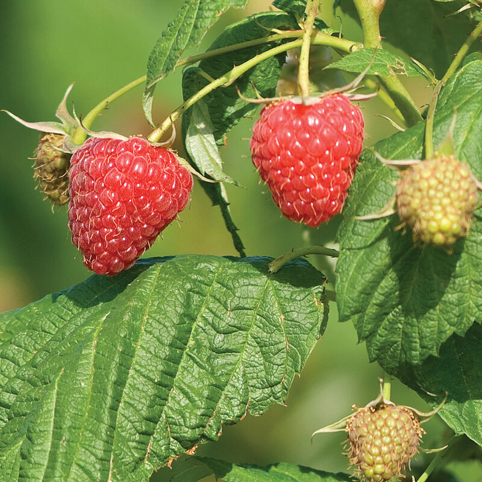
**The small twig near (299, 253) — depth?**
0.214 m

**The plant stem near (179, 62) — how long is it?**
0.044 m

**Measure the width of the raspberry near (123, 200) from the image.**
0.019 m

